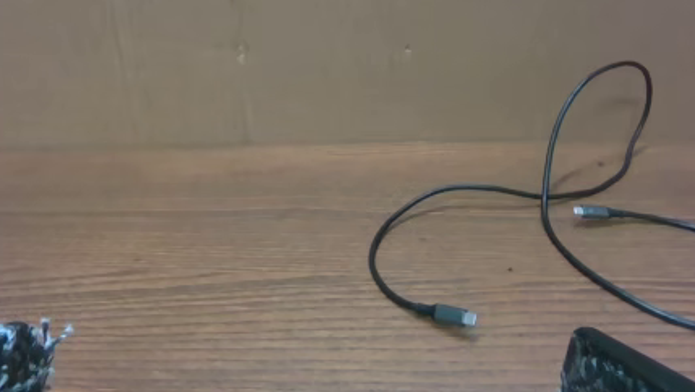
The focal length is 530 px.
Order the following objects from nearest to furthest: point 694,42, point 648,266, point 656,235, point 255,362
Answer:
point 255,362 < point 648,266 < point 656,235 < point 694,42

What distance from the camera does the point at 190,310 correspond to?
385 mm

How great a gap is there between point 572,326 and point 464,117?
0.307m

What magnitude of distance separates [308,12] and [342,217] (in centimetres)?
23.9

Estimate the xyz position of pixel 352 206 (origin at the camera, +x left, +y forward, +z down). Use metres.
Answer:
(-0.003, 0.508, 0.009)

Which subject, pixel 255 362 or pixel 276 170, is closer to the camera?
pixel 255 362

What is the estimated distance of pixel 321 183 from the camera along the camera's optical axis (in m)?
0.550

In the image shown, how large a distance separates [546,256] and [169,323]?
29.2 centimetres

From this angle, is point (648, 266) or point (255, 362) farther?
point (648, 266)

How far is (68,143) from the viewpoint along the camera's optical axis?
663mm

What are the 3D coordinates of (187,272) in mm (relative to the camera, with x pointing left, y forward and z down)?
(131, 425, 62)

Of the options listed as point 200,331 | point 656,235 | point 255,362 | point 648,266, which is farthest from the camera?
point 656,235

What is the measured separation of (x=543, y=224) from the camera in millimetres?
466

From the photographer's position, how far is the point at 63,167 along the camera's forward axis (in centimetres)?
61.4

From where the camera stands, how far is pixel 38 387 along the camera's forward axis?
9.1 centimetres

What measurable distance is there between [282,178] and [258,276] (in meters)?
0.164

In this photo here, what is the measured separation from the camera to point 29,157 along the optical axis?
64.4cm

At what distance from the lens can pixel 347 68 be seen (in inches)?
23.38

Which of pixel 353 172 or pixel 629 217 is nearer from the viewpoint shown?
pixel 629 217

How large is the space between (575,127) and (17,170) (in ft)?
2.173

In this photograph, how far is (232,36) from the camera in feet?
1.918

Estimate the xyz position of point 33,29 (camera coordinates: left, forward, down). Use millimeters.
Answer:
(381, 595, -201)

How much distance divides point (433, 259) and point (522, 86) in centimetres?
26.8
